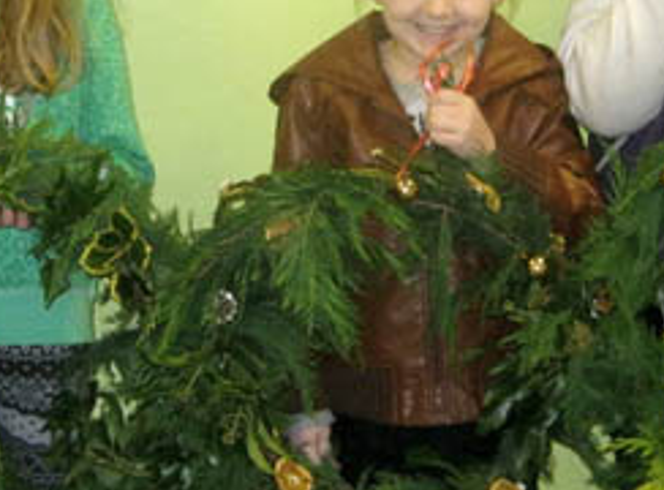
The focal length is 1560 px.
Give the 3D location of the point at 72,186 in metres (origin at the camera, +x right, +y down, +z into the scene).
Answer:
(-0.31, -0.07, 1.85)

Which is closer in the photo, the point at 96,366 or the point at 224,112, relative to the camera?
the point at 96,366

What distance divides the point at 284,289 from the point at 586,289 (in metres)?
0.37

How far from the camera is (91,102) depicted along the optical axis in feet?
7.14

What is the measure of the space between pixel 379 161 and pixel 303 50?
572mm

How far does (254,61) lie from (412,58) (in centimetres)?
46

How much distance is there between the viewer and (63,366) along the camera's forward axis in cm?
217

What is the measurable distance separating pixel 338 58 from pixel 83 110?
374mm

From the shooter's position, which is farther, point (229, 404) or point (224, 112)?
point (224, 112)

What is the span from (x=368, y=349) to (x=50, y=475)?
496 millimetres

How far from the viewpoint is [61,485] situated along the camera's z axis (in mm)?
2010

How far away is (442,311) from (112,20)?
650 mm

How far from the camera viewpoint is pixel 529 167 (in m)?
2.01

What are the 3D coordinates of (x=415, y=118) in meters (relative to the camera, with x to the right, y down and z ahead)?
(0.11, -0.17, 2.06)

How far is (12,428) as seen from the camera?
2194 millimetres

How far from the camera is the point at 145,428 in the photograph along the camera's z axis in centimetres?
193

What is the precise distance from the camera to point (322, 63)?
82.5 inches

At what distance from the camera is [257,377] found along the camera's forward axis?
191 cm

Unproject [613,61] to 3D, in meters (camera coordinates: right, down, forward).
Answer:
(0.36, -0.23, 2.03)

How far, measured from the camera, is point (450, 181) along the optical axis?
6.26 ft
